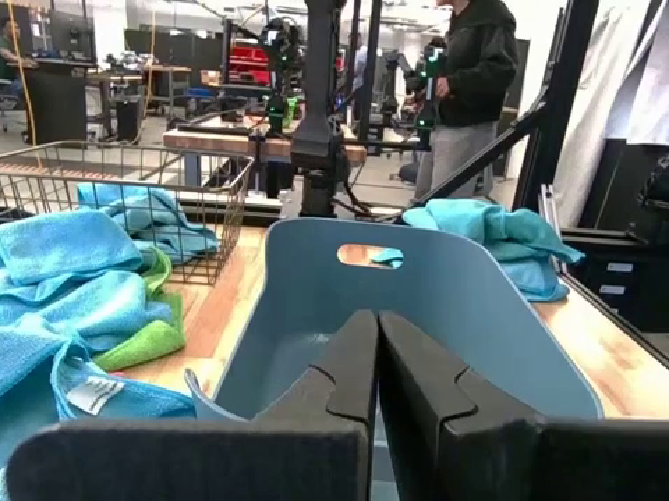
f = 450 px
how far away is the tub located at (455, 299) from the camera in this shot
0.406 metres
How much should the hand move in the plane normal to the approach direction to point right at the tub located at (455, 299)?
0.094 metres to the right and 0.122 metres down
